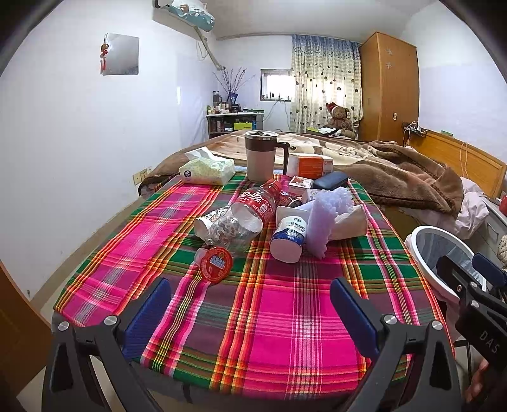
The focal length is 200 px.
Taking the red-lidded cup as the fixed target, in which direction, right or left, must the orange box @ (312,166) travel within the frame? Left.
The tissue pack @ (207,171) needs to end up where the red label @ (256,204) is; how far left/right, up/down and forward/back should it go by the camera's axes? A rough figure will do. Right by 0.12 metres, down by 0.11 metres and back by 0.21 metres.
The plaid cloth @ (285,317) is the target. Does the orange box @ (312,166) need to go farther from the camera or closer to it to reach it? Answer with one word. Closer.
Which way, left or right, should the mug be dragged across the image to reach the beige bag @ (349,223)? Right.
Would carrying the beige bag @ (349,223) to the tissue pack move it farther from the camera or closer to the camera? Farther.
Tell me whether the mug has to head closer to the camera or farther from the camera to reach the red label. Closer.
Relative position in the image: is the tissue pack right or left of the plaid cloth @ (285,317)? Left.
